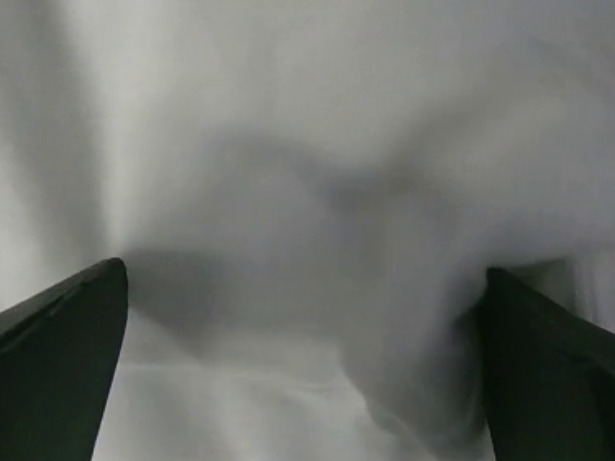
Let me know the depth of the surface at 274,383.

The surface at 274,383 sits about 7.1 in away.

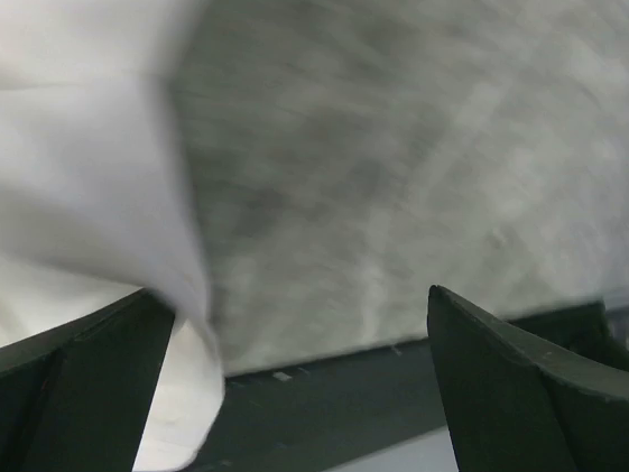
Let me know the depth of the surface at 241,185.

The surface at 241,185 sits about 6.5 in away.

